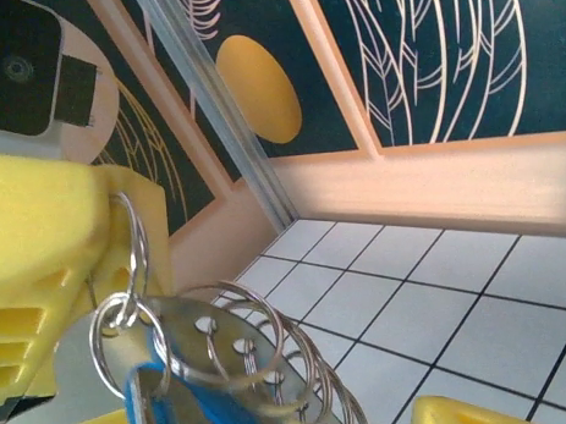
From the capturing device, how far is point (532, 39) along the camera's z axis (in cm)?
44.0

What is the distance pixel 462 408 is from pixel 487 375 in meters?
0.383

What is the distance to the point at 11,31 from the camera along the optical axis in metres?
0.153

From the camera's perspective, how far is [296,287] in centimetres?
68.2

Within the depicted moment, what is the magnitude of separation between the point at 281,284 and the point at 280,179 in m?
0.228

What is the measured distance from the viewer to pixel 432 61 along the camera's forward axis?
1.709 feet

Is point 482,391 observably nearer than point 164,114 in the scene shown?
Yes

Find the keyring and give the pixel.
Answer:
(286, 335)

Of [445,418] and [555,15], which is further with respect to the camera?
[555,15]

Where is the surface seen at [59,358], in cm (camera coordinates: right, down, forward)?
(-5.1, 3.3, 10.7)

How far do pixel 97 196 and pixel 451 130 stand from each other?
0.533 m

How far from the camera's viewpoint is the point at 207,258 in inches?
32.31

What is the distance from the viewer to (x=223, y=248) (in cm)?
83.9

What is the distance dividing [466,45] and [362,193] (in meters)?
0.292

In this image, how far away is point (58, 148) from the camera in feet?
0.540

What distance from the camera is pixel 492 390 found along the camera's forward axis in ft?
1.316

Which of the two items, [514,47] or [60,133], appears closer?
[60,133]

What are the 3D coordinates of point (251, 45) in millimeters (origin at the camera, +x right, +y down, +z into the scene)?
(-45, -234, 699)
